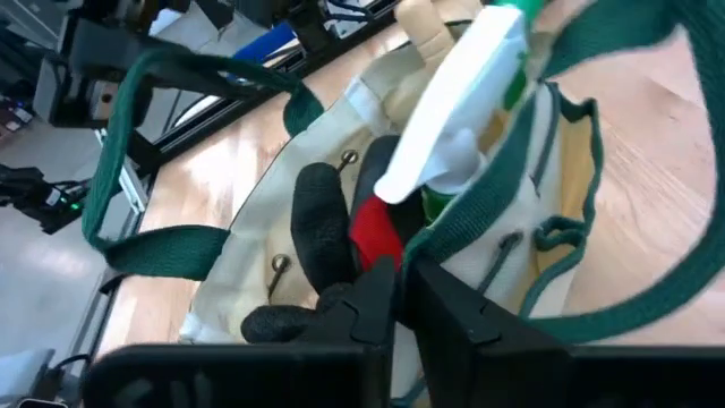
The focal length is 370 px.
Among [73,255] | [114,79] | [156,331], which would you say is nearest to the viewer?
[114,79]

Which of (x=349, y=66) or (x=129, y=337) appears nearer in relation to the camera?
(x=129, y=337)

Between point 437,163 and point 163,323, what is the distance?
1.304 ft

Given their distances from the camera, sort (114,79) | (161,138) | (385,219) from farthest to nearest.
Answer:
1. (161,138)
2. (114,79)
3. (385,219)

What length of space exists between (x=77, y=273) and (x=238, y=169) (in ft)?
8.841

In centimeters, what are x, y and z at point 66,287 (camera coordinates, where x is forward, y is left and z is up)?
(243.4, 199.3, -53.1)

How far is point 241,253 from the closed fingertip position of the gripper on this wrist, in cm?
9.0

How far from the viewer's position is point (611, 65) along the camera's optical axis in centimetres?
31.4

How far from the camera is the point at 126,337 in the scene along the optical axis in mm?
407

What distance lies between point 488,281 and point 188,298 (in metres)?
0.371

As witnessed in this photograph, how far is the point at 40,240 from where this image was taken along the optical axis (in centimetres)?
313.6

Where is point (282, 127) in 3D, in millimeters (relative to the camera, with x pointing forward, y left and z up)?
(527, 118, 114)

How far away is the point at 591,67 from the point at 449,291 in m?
0.334

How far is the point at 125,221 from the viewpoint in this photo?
59.0 centimetres

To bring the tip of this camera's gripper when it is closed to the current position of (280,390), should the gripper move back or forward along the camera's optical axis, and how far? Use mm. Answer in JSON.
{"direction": "back", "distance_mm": 72}

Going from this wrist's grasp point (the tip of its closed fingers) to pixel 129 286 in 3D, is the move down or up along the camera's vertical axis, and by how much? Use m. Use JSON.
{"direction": "down", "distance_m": 0.082}

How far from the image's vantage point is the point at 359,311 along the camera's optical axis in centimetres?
7.1

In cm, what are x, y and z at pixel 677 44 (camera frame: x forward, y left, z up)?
(29.3, -25.0, 13.0)

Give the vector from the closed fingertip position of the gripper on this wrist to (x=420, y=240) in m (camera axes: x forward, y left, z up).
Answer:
(-0.011, -0.004, 0.010)

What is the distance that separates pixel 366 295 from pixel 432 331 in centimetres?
1.8

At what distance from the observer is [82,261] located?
254.4 centimetres

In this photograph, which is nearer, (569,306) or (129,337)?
(569,306)

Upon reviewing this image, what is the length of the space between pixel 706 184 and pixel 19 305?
3.615 meters

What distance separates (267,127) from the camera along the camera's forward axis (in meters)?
0.549

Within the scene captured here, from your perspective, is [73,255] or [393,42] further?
[73,255]

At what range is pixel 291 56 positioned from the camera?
1.992 feet

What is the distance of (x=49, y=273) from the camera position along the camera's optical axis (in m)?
2.681
